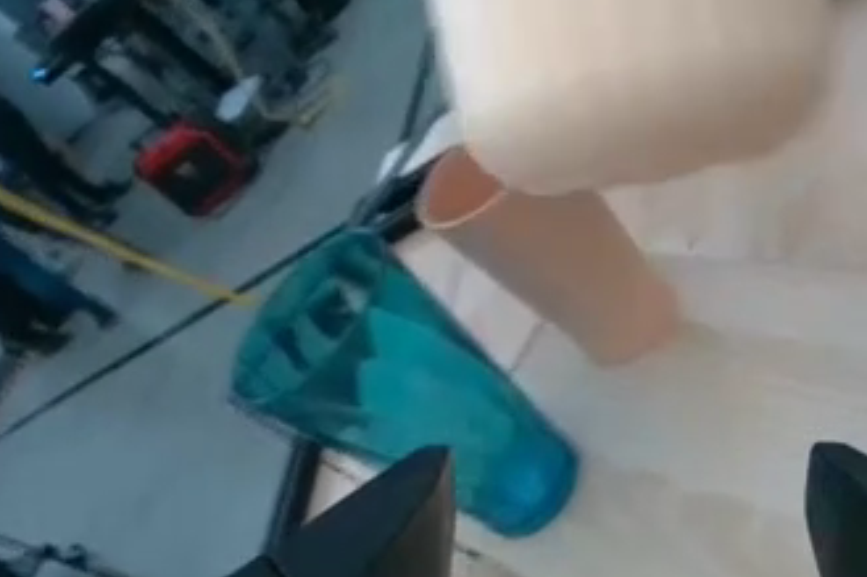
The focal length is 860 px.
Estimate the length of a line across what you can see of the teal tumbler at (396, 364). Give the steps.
Real size ≈ 16.6 cm
Opposite edges: (266, 300), (574, 451)
Size in the image = √((574 − 266)² + (451 − 300)²) = 343 px
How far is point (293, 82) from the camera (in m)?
4.613
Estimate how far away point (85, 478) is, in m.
3.109
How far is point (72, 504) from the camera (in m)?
3.042
